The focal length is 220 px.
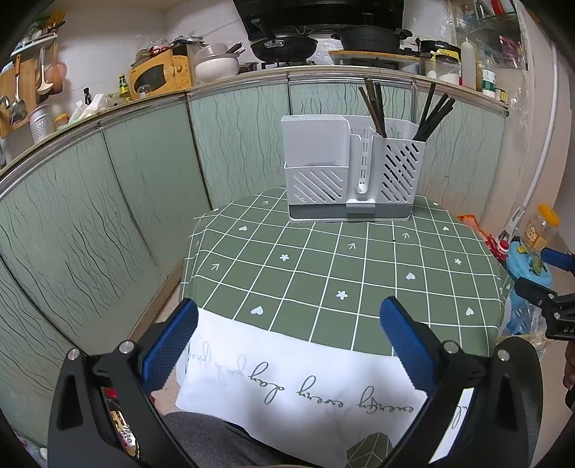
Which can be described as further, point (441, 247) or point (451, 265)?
point (441, 247)

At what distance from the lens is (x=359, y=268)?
30.9cm

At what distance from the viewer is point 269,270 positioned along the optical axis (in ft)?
1.056

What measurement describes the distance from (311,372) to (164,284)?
809 millimetres

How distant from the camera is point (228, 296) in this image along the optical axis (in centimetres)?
28.8

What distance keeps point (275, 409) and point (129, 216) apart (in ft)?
2.363

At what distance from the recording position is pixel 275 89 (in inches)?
26.58

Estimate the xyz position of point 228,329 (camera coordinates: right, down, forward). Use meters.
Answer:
(-0.073, 0.109, 0.247)

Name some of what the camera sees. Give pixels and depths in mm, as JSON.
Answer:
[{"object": "green checked cloth", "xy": [341, 274], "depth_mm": 304}, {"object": "cluttered counter", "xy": [201, 68], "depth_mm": 645}]

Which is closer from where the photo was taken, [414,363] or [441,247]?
[414,363]

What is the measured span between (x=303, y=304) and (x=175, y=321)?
8.11 inches

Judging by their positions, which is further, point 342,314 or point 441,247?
point 441,247

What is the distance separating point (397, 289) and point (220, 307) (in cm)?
24.1

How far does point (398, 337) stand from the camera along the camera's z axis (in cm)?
8.5

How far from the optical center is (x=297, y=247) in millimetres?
355

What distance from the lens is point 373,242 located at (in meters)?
0.352

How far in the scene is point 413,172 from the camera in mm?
325

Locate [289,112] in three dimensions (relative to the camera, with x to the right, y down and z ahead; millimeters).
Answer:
(6, -474, 721)
